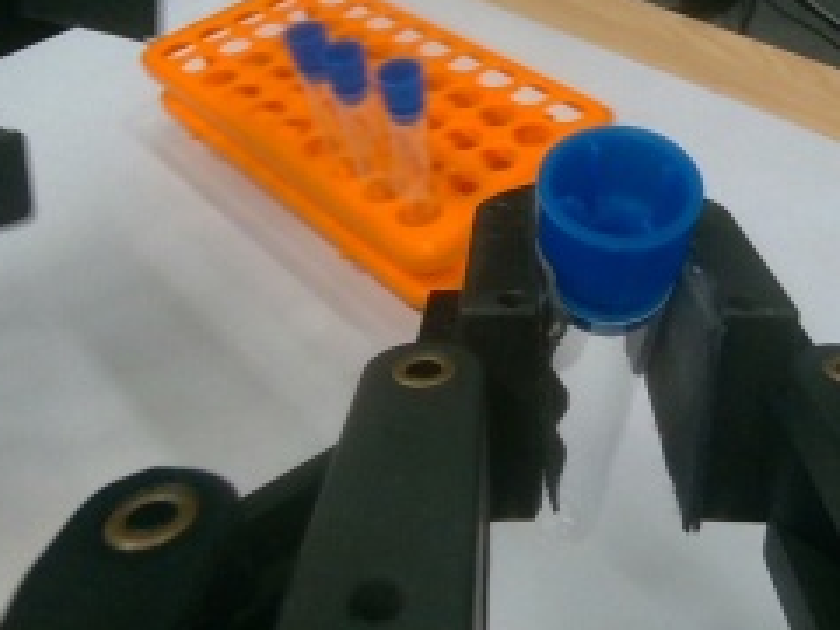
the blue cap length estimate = 0.023 meters
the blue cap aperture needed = 0.016 meters
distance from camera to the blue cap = 0.086 meters
